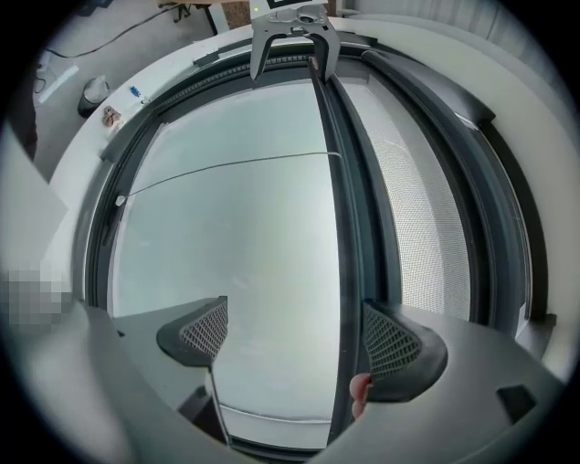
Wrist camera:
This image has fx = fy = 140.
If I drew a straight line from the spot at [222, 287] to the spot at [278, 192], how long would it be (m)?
Roughly 0.159 m.
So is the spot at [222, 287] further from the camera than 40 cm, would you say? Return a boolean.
False
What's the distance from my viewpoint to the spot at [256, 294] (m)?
About 0.167 m.
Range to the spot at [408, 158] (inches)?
It's roughly 7.1 in from the lens.
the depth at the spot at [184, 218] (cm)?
I'd estimate 21.4 cm.
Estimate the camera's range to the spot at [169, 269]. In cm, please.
About 19.5 cm from the camera.
